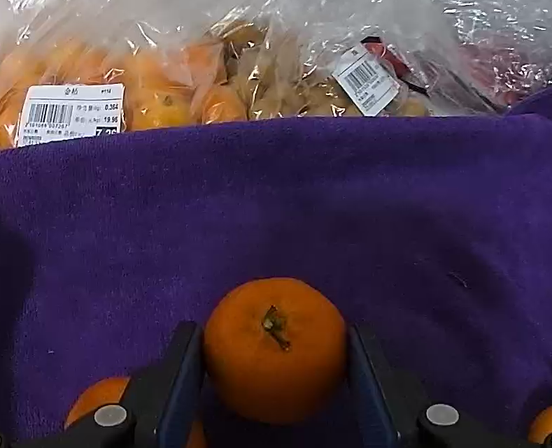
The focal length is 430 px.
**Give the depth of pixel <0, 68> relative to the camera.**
Somewhere near 7.3 inches.

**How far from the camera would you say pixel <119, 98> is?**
Looks like 7.4 inches.

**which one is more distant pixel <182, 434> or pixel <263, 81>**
Pixel <263, 81> lies farther out.

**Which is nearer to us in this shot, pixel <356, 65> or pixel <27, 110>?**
The nearer one is pixel <27, 110>.

